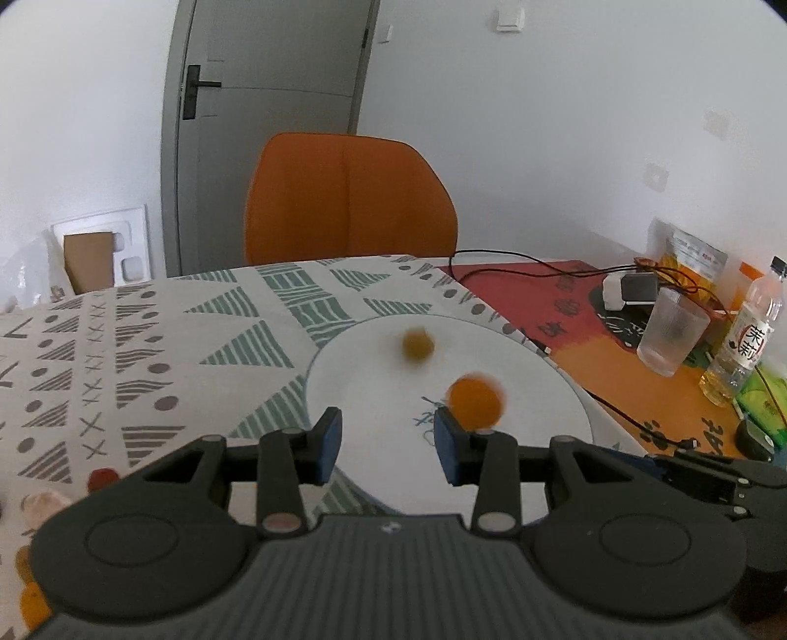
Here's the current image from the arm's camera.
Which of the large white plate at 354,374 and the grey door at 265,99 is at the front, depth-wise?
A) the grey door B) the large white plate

B) the large white plate

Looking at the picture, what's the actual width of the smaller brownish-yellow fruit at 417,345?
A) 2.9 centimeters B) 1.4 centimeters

A) 2.9 centimeters

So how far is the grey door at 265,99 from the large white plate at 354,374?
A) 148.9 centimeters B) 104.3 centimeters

A) 148.9 centimeters

